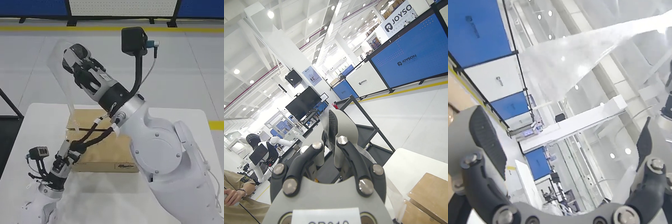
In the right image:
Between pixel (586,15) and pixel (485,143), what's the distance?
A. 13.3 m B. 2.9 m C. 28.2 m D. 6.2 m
D.
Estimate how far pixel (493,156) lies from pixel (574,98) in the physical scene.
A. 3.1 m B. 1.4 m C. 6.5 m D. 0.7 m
C.
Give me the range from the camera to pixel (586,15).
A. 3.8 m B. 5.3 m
B.
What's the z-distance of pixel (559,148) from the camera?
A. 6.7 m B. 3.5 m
A.
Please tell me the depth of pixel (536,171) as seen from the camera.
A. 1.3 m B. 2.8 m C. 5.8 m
C.
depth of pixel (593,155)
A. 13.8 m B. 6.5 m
B.
